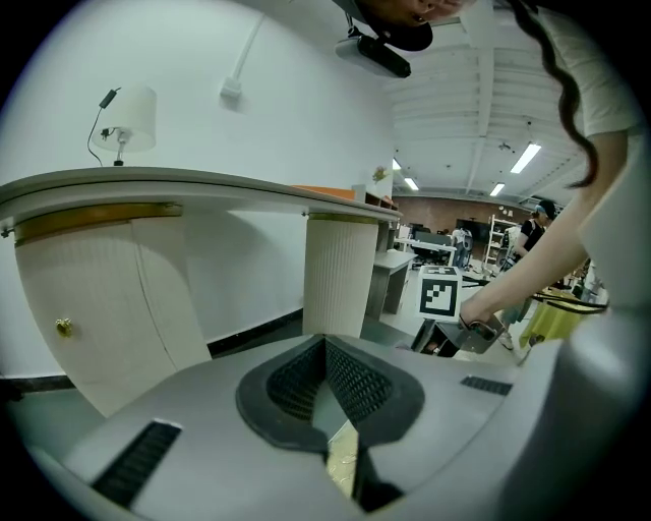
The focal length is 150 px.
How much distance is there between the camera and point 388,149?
1549 millimetres

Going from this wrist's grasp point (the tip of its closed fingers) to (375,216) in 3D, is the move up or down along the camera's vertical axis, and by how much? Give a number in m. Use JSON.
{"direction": "up", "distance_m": 0.188}

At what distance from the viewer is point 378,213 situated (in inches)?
18.11

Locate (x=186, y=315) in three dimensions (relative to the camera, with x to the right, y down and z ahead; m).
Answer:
(-0.302, 0.128, 0.268)

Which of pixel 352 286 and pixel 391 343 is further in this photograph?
pixel 391 343

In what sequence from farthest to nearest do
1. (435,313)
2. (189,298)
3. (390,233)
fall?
(390,233)
(189,298)
(435,313)

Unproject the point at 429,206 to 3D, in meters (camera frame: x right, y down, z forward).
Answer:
(3.569, -1.752, 4.382)

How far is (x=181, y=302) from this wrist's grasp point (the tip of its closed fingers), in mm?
337

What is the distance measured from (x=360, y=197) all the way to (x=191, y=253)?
1.155 m

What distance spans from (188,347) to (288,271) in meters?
0.701

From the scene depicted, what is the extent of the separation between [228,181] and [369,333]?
1107 millimetres

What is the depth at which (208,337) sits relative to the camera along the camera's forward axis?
637 millimetres

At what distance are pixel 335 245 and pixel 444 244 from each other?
352.6 centimetres

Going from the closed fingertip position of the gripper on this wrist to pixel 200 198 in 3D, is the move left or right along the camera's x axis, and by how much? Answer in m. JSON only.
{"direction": "left", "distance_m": 0.191}

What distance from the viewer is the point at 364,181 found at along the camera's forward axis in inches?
52.20

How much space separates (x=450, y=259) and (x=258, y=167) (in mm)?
3927

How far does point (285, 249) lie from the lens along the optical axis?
88.8 centimetres

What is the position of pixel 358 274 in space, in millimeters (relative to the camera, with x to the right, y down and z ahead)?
(132, 56, 549)

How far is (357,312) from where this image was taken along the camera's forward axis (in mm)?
611

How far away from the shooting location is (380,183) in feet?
5.133

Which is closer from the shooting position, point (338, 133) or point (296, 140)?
point (296, 140)

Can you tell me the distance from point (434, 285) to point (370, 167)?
1.517m

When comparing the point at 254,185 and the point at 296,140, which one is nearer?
the point at 254,185

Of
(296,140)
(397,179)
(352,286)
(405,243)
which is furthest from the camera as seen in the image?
(397,179)

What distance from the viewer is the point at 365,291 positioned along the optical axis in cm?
60.9

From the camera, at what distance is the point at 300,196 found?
29.0cm

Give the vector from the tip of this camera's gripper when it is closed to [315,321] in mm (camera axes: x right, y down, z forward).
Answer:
(-33, 199, 490)
